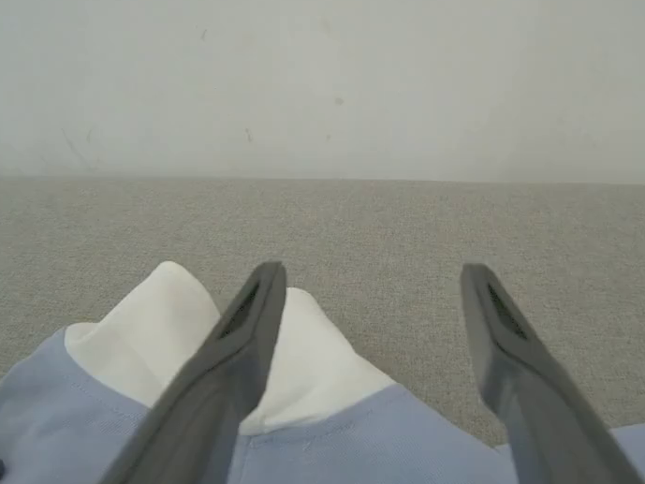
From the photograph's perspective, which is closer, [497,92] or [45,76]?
[497,92]

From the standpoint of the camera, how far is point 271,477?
210mm

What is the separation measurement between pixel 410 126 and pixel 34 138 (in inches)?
20.92

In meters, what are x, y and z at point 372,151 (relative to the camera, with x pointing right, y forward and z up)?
(0.065, 0.595, 0.118)

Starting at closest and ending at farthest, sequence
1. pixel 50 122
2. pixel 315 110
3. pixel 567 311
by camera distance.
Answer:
pixel 567 311 → pixel 315 110 → pixel 50 122

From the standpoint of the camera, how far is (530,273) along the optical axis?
33.4 centimetres

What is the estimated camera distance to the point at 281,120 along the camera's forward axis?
595 mm

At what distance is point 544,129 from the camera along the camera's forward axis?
1.741ft

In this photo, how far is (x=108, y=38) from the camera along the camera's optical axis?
57.1cm

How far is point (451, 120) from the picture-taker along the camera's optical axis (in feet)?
1.798

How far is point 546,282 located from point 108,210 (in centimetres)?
39.3

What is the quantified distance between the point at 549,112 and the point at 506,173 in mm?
94

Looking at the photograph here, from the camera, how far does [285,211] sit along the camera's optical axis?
17.03 inches

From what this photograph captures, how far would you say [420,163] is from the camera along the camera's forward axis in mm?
593

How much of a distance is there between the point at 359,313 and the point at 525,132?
0.365 m

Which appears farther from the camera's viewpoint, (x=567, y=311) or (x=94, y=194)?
(x=94, y=194)

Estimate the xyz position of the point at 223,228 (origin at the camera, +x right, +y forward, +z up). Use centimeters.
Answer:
(-8.4, 41.2, 1.2)

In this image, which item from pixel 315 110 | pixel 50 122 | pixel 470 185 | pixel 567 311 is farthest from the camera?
pixel 50 122

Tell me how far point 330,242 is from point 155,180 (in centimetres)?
23.8

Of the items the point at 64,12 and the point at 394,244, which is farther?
the point at 64,12

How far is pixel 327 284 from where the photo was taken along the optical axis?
0.340 metres

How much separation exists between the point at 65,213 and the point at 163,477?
0.453 m

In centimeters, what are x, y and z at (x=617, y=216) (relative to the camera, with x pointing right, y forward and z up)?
(27.0, 39.6, 2.2)
